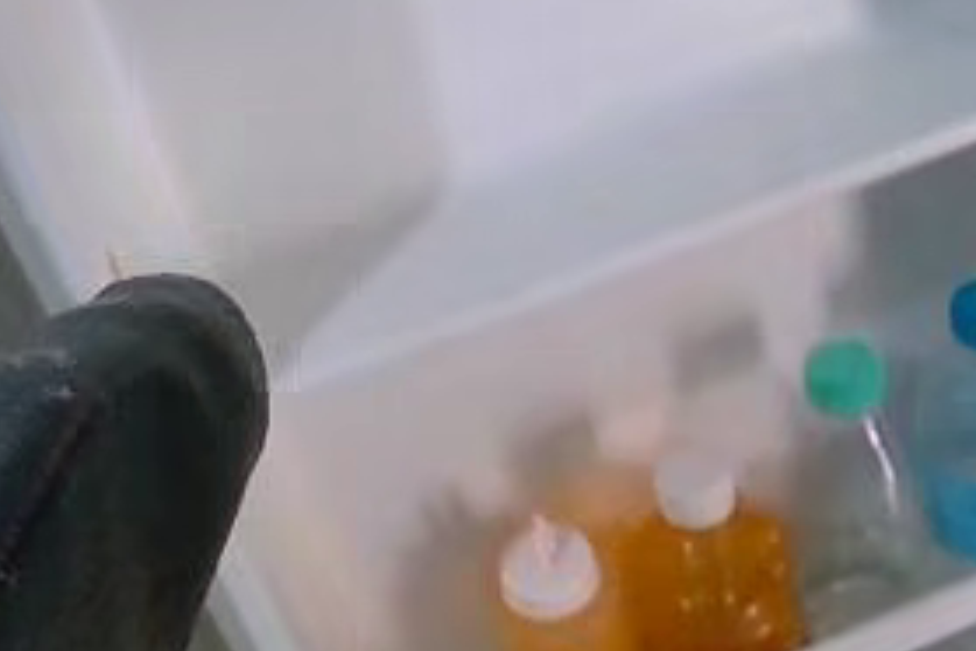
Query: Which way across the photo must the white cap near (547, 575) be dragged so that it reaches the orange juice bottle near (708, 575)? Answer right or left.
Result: right
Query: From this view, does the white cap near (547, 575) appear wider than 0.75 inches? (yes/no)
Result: yes
